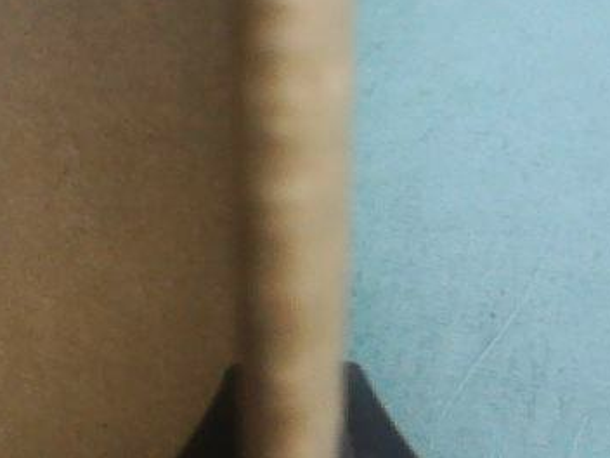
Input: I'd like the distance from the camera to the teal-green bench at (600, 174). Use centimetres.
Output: Approximately 34.9 cm.
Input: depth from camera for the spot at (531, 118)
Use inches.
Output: Approximately 14.0 in.
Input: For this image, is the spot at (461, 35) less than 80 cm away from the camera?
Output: Yes.
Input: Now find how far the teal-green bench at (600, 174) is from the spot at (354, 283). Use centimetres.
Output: Approximately 10.9 cm.
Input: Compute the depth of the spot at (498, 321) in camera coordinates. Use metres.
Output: Approximately 0.335 m.
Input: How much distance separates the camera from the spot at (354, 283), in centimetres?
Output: Approximately 34.1 cm.
